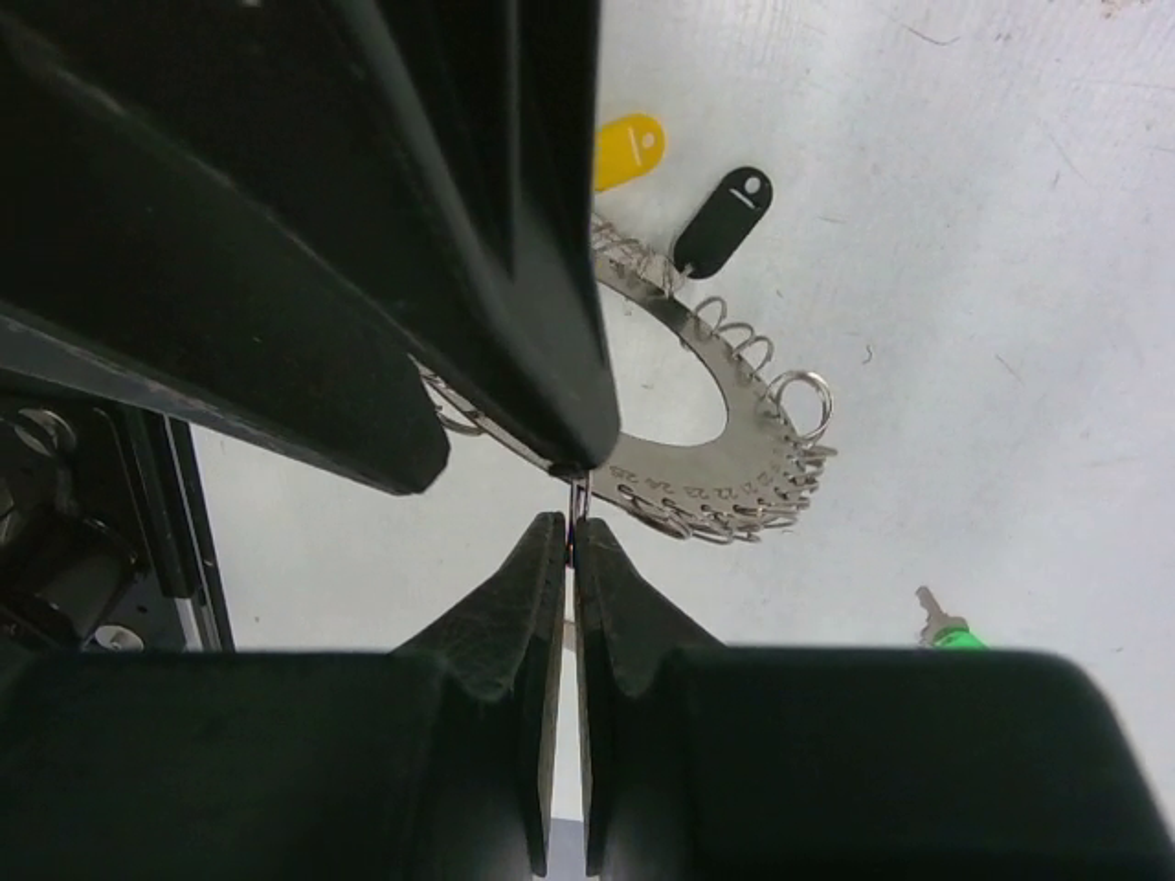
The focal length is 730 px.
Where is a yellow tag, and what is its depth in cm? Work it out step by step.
Location: (630, 145)
Edge pixels: (612, 121), (636, 177)
Size in pixels = √((636 − 612)² + (177 − 121)²) = 61 px
True size ≈ 2.2 cm
Distance from the camera = focal length × true size ÷ size in pixels = 730 × 2.2 ÷ 61 = 26.3 cm
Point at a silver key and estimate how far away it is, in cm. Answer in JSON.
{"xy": [940, 623], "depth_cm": 41.6}
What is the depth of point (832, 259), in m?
0.30
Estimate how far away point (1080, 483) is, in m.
0.35
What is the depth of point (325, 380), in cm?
9.4
